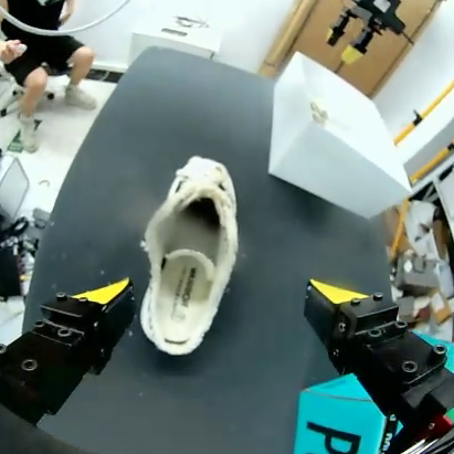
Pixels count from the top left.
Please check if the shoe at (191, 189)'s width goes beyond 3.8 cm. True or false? true
